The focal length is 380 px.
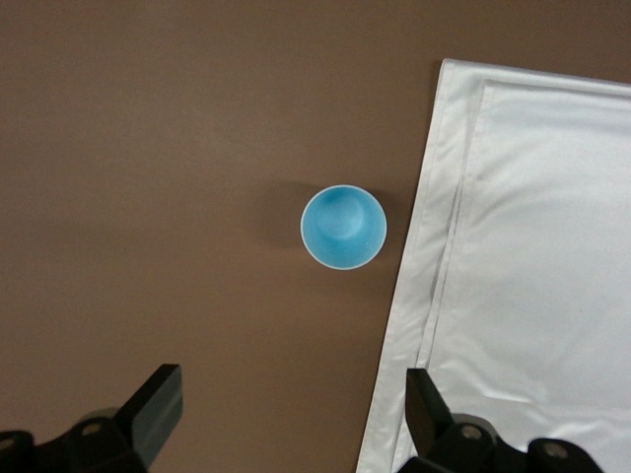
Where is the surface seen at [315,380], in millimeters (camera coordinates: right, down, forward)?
(-4, 168, 458)

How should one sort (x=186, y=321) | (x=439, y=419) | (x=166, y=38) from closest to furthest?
(x=439, y=419) < (x=166, y=38) < (x=186, y=321)

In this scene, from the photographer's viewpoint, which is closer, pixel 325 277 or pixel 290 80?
pixel 290 80

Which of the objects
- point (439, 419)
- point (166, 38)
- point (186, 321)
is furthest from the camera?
point (186, 321)

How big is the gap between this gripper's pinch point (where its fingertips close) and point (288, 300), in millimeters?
278

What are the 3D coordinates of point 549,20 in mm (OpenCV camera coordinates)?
(233, -223, 382)

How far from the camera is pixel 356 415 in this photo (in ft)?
1.527

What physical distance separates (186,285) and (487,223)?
34.5cm

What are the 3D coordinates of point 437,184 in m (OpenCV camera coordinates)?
(0.128, -0.061, 0.413)

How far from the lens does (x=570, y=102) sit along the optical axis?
0.392m

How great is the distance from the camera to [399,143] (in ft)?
1.337

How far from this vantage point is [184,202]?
42.3 cm

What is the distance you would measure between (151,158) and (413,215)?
0.962 ft

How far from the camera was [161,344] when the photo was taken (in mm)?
452

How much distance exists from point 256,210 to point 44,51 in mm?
273

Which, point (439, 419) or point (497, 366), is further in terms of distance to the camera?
point (497, 366)

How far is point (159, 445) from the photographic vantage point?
13.2 centimetres

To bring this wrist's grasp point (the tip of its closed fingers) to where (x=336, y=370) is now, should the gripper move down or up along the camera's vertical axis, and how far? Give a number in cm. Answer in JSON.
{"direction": "down", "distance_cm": 9.2}

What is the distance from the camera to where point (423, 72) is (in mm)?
394

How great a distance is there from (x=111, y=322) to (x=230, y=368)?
14.9 centimetres

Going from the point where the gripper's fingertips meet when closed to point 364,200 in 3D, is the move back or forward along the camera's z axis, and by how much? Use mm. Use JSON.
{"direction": "forward", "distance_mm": 229}

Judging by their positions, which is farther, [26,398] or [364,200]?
[26,398]

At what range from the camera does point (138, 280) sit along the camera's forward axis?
0.439 metres

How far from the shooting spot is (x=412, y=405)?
139 mm

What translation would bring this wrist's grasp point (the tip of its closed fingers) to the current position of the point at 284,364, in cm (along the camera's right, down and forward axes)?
(-3.0, 8.5, 29.1)

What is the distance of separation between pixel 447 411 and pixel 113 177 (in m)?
0.419

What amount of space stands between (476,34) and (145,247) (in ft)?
1.383
